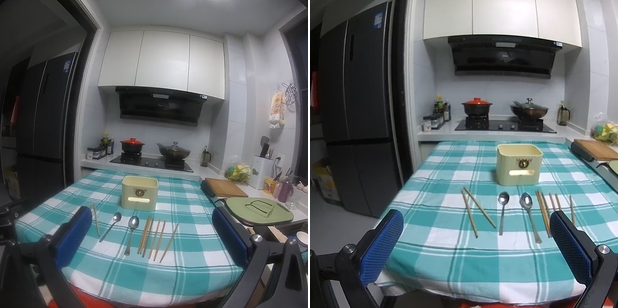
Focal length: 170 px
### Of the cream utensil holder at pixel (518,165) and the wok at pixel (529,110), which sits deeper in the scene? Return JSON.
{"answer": "wok"}

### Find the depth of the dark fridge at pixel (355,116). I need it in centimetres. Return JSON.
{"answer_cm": 115.2}

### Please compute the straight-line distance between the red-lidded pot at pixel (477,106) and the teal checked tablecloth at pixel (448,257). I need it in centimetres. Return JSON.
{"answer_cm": 114.4}

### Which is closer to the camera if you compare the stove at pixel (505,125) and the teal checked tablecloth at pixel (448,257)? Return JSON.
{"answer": "teal checked tablecloth"}

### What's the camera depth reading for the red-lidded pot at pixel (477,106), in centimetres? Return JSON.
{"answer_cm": 130.6}

